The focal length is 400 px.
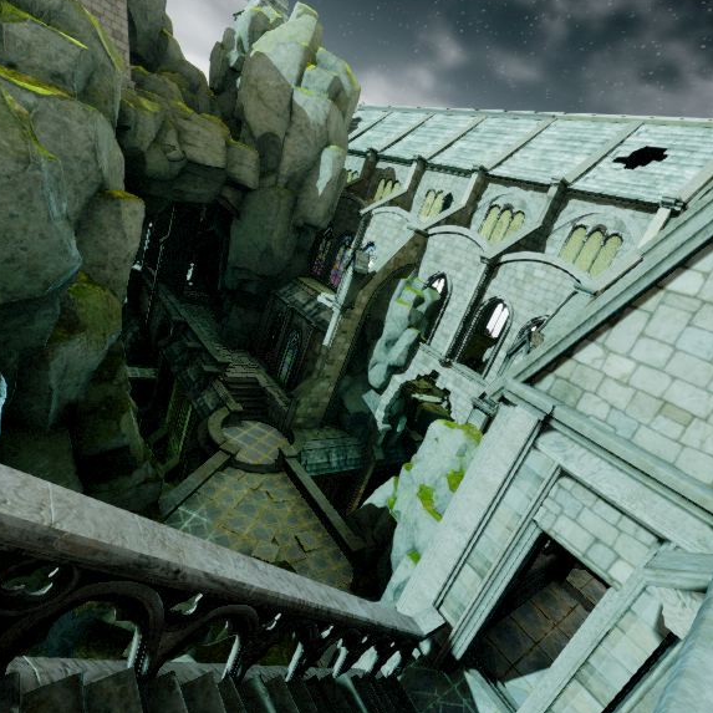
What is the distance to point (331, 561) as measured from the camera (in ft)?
60.3

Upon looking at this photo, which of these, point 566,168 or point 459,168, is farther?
point 459,168

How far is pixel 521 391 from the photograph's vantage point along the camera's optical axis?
6.02m

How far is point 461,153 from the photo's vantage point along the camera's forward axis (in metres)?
30.2

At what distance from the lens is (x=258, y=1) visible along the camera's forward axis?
45.1 metres

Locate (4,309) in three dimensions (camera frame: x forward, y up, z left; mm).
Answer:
(9694, 1096, 8308)

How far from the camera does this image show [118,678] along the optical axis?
2613 mm

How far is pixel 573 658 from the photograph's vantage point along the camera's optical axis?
548 centimetres

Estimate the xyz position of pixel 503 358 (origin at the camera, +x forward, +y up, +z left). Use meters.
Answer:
(21.49, -0.17, -8.03)

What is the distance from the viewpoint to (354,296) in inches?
977

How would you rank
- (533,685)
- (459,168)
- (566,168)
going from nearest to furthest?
(533,685) → (566,168) → (459,168)

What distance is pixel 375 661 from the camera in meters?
5.80

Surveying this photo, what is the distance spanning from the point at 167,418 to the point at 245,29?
32640 mm

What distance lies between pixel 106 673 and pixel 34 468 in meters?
12.7

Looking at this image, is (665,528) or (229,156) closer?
(665,528)

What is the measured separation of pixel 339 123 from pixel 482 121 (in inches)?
478

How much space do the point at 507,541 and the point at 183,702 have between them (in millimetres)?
4997

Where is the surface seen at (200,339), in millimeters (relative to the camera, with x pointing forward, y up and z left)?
(31651, 1301, 12151)

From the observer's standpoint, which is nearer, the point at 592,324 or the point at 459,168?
the point at 592,324

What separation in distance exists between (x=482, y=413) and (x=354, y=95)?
25251mm

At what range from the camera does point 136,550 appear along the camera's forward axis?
2190mm

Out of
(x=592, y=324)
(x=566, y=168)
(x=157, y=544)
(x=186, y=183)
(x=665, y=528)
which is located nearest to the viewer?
(x=157, y=544)

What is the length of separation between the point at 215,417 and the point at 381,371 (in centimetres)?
1097
